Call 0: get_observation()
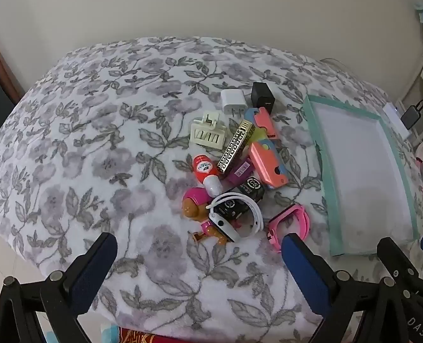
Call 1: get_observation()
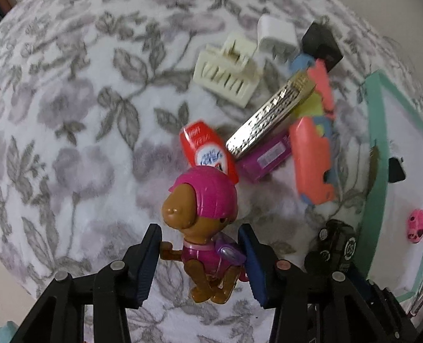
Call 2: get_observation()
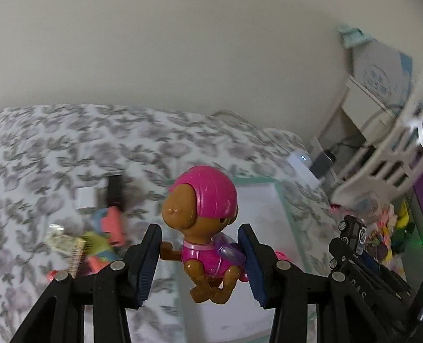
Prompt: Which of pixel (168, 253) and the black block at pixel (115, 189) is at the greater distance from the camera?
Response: I think the black block at pixel (115, 189).

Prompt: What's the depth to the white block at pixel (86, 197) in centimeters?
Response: It's about 26.8 cm away.

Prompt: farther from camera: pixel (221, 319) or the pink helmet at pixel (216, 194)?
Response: pixel (221, 319)

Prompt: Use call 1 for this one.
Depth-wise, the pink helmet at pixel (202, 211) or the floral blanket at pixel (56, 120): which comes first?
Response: Should be the pink helmet.

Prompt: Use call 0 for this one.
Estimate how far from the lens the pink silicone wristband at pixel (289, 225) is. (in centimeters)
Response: Estimated at 23.2 cm.

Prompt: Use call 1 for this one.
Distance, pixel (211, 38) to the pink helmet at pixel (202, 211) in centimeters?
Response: That's roughly 16.9 cm.

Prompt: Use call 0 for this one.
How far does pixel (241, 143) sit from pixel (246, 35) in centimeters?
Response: Around 43.4 cm.

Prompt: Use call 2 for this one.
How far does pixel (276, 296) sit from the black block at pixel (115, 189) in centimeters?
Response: 28.1 cm

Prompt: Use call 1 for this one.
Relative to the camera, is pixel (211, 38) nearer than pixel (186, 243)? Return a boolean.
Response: false

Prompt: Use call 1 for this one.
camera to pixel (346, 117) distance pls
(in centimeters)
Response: Close to 17.0 cm.

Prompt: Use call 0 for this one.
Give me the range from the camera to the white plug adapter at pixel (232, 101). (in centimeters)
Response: I'd say 30.3 cm.

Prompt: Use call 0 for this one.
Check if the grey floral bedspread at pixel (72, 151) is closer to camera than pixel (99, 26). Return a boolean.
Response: true

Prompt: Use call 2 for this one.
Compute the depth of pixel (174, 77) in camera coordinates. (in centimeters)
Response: About 46.6 cm from the camera.

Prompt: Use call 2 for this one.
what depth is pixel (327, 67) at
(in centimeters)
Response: Close to 44.7 cm.

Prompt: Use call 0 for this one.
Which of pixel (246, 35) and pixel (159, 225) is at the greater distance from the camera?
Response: Pixel (246, 35) is the more distant one.

